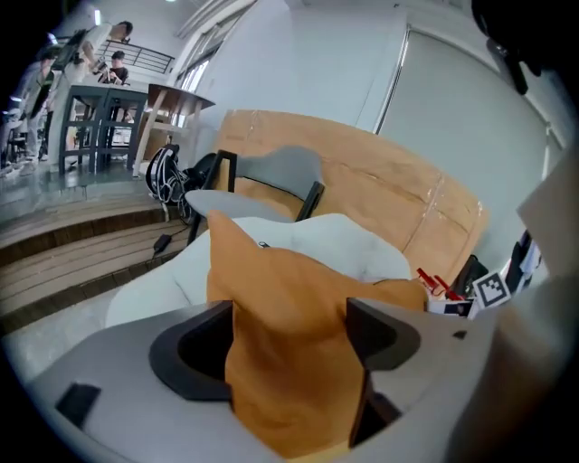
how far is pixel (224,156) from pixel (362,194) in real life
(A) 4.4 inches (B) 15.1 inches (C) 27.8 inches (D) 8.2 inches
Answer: (C)
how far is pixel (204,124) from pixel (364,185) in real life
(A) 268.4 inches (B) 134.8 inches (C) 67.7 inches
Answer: (C)
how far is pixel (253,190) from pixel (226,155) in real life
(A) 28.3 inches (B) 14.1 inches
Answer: (B)
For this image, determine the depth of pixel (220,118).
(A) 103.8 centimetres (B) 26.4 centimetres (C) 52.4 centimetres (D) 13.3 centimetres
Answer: (A)
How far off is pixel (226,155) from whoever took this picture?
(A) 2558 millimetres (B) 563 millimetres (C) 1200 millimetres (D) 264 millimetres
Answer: (B)
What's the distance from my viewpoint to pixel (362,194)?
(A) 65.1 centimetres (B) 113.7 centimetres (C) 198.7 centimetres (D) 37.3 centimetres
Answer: (A)
